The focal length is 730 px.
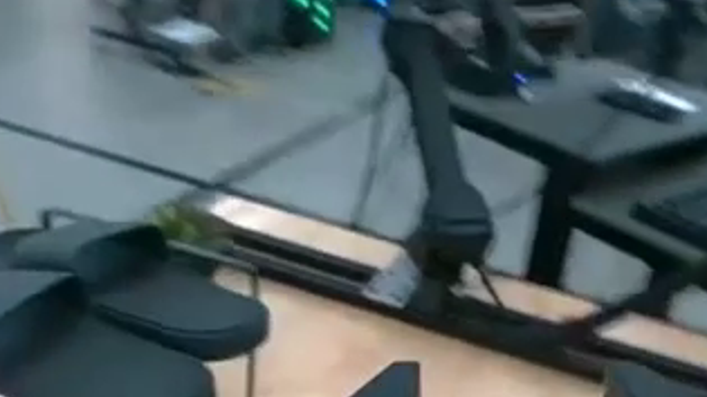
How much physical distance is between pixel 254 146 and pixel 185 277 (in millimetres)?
3153

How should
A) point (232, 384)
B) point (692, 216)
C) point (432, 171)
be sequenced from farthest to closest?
1. point (692, 216)
2. point (432, 171)
3. point (232, 384)

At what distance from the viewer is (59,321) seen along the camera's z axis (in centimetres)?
50.2

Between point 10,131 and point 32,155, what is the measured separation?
30.7cm

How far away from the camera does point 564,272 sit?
1191mm

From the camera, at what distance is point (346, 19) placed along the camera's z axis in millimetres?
6185

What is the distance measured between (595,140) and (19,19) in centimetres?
492.6

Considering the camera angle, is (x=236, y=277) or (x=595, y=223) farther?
(x=595, y=223)

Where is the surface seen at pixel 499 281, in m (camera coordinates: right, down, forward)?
(0.202, 0.114, 0.980)

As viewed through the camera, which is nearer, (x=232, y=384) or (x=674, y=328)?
(x=232, y=384)

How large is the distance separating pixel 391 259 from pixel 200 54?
415.4cm

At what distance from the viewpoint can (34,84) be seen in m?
4.18

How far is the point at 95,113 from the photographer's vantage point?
3882 mm

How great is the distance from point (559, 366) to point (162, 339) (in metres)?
0.48

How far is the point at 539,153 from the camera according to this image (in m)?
1.16

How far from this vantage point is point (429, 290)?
87.0 cm

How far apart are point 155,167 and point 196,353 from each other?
2.99 metres

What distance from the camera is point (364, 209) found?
10.337ft

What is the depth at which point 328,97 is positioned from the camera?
4.51 metres

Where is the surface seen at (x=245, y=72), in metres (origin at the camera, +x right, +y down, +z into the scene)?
(-0.656, -0.781, 4.841)

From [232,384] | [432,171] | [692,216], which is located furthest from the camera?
[692,216]

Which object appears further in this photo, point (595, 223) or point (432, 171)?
point (595, 223)

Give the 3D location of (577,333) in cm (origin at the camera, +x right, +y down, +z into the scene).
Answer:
(25.7, 15.4, 79.7)
